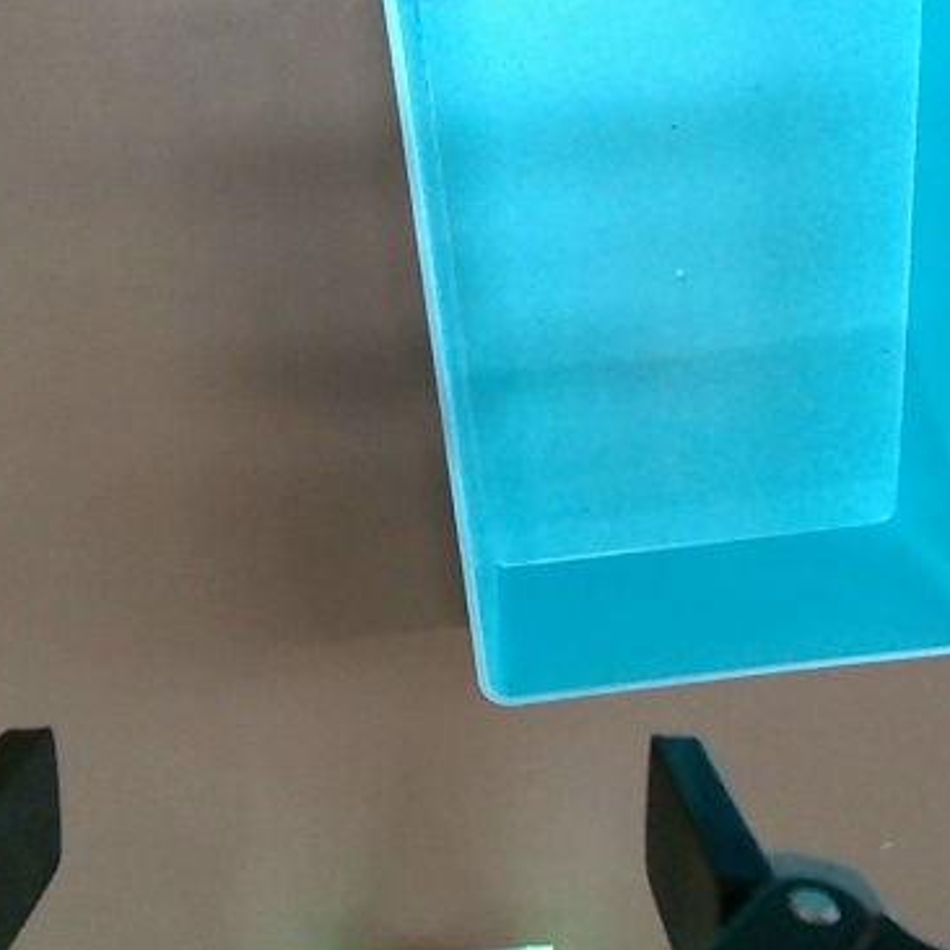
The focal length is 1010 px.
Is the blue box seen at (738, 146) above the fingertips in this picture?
Yes
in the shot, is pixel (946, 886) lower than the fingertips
Yes
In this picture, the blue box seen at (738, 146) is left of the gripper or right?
Right
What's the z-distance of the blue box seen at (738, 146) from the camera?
46.0 centimeters
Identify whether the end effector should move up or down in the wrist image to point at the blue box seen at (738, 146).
Up
